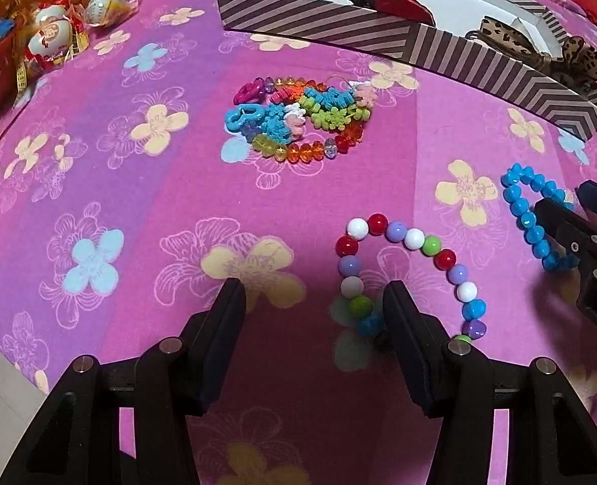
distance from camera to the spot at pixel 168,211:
143 mm
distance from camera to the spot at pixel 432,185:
149 mm
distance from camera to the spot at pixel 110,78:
186 mm
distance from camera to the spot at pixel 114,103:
175 mm
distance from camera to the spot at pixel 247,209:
144 mm
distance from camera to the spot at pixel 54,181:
151 mm
